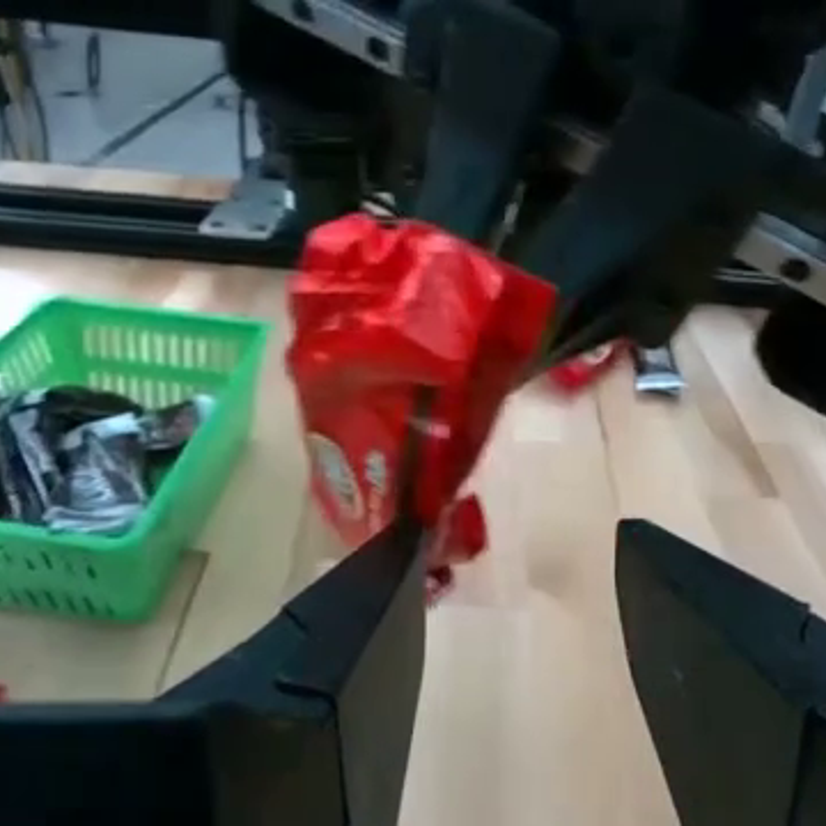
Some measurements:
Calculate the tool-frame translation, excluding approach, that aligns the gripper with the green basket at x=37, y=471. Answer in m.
The gripper should go 0.164m left and 0.055m down.

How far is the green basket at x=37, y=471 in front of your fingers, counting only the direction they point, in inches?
5.9in or so.

